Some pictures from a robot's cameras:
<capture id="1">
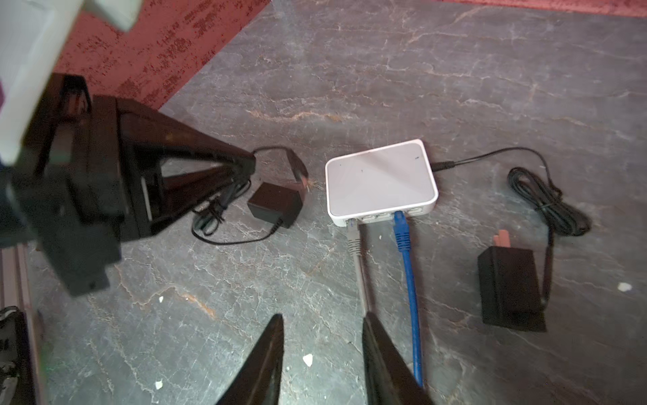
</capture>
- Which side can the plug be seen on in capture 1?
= right
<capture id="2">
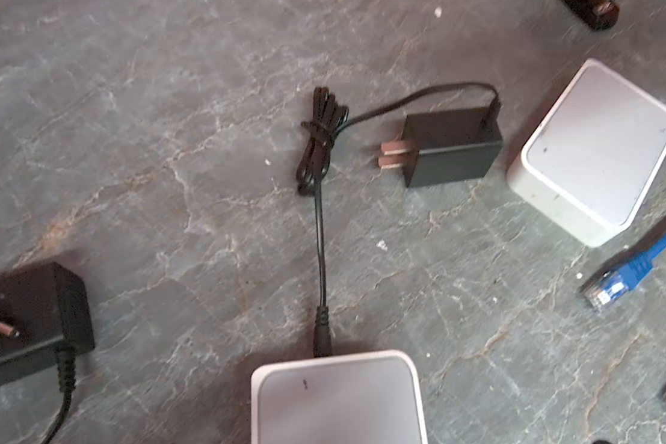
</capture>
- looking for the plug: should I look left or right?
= right
